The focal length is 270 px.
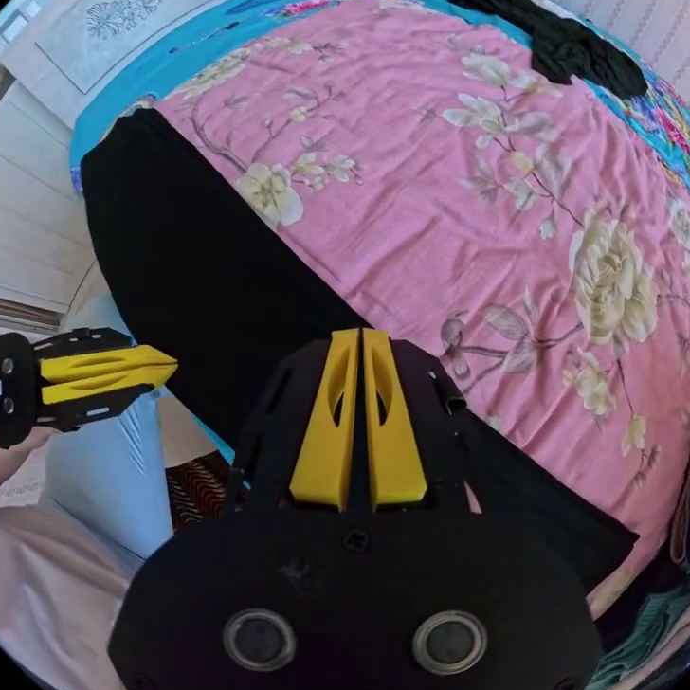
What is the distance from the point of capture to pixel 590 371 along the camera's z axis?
0.21m

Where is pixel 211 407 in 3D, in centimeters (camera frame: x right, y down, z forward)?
(-14.0, 6.6, 25.8)

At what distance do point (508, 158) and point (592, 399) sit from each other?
310 millimetres

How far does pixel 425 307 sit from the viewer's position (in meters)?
0.25

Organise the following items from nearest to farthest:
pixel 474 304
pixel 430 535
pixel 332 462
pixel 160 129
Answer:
1. pixel 430 535
2. pixel 332 462
3. pixel 474 304
4. pixel 160 129

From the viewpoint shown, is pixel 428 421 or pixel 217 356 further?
pixel 217 356

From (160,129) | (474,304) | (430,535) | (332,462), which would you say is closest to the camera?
(430,535)

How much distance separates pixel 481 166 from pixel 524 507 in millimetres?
396

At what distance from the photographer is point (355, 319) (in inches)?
9.82

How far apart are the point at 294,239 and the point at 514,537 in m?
0.28

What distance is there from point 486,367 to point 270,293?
0.740 ft

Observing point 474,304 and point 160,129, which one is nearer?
point 474,304

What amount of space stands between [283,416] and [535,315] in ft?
0.89

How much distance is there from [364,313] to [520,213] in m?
0.22

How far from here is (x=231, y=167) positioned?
0.912 feet

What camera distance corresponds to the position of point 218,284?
0.865 ft

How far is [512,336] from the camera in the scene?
23.4 cm

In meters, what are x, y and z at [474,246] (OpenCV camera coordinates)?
(0.136, -0.103, 0.248)

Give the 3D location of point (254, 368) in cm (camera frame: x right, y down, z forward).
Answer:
(-8.9, 2.3, 25.4)

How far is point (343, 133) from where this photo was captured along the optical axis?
267mm

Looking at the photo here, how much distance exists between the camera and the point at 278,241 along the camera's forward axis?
0.26 meters

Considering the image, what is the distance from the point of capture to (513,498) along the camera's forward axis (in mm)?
215

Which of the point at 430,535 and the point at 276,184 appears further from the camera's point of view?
the point at 276,184
